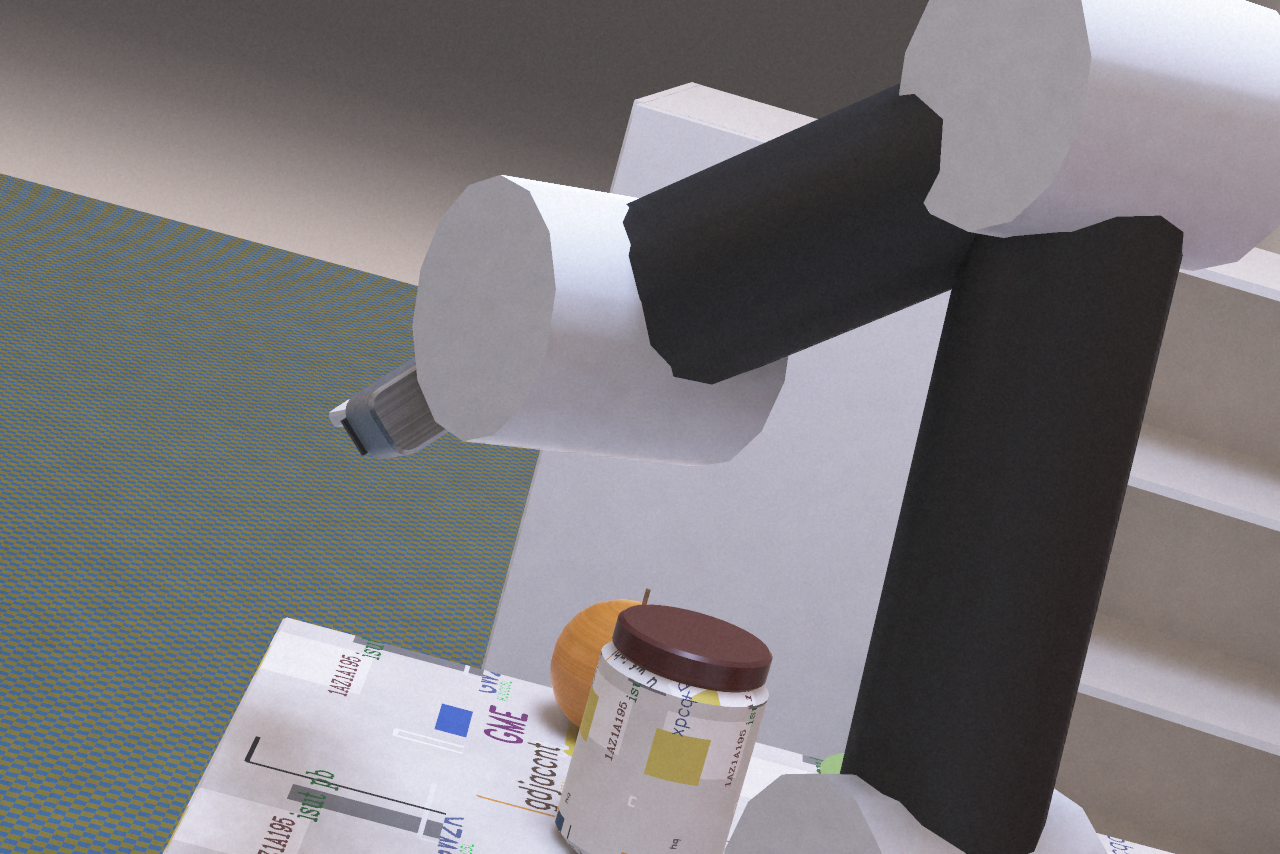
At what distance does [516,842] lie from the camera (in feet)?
4.648

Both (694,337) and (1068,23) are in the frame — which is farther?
(694,337)

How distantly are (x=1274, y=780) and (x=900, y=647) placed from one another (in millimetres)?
1680

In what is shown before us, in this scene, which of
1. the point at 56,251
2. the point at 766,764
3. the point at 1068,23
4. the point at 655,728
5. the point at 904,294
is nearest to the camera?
the point at 1068,23

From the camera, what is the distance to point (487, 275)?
105.3 centimetres

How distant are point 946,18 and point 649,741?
0.497m

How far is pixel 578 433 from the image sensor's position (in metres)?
1.052

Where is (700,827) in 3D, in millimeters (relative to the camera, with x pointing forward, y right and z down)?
(1409, 28, 185)

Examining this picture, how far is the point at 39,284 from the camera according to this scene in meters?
5.049

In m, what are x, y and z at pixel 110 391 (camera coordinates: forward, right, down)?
(4.503, -0.783, -0.053)

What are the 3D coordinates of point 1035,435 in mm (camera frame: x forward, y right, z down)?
(979, 127, 3)

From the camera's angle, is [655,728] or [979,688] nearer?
[979,688]

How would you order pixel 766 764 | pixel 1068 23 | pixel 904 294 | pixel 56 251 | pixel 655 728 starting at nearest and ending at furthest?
1. pixel 1068 23
2. pixel 904 294
3. pixel 655 728
4. pixel 766 764
5. pixel 56 251

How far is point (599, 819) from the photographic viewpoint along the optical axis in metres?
1.407

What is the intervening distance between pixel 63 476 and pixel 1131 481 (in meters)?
2.025

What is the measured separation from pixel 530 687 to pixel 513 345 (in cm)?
63.3

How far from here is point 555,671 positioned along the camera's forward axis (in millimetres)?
1578

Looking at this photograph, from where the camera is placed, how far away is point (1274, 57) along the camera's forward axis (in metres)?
0.985

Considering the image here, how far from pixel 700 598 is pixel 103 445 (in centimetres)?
197.0

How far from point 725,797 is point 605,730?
2.55 inches

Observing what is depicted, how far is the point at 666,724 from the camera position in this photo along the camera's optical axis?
1390 millimetres

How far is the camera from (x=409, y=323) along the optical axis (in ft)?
18.155

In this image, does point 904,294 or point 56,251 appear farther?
point 56,251
